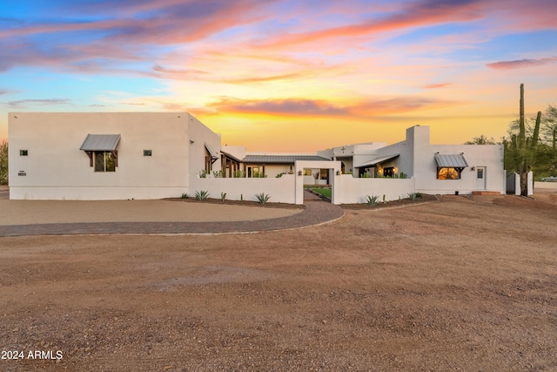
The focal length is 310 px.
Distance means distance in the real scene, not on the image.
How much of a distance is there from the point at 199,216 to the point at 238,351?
944 centimetres

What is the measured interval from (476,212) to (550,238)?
6272 millimetres

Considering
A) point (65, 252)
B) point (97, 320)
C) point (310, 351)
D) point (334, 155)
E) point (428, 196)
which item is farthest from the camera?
point (334, 155)

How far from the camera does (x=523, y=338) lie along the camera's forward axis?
3516mm

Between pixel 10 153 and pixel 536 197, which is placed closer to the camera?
pixel 10 153

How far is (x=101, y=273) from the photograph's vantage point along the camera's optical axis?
5.59 m

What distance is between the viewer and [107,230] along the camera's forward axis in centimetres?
912

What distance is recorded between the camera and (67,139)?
18109mm

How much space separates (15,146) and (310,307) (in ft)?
70.0

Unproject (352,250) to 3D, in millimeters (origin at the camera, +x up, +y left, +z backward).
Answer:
(-1586, -1832, -7617)

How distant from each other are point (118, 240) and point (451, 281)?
767 centimetres

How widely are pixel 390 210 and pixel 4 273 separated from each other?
14.9 metres

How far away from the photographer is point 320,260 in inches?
263

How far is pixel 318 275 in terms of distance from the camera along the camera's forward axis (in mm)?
5617

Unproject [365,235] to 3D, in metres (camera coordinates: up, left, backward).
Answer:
(-1.52, -2.68, -9.49)

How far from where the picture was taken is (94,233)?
8.77m

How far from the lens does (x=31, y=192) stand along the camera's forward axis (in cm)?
1806

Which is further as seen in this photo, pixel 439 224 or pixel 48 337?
pixel 439 224

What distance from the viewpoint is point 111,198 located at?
18.1 meters

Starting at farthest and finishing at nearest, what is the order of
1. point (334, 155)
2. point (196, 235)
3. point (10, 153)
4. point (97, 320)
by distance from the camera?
1. point (334, 155)
2. point (10, 153)
3. point (196, 235)
4. point (97, 320)

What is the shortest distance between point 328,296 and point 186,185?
15.1m

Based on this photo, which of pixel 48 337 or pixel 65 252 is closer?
pixel 48 337

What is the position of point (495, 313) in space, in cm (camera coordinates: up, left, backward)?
(-171, -292, -416)
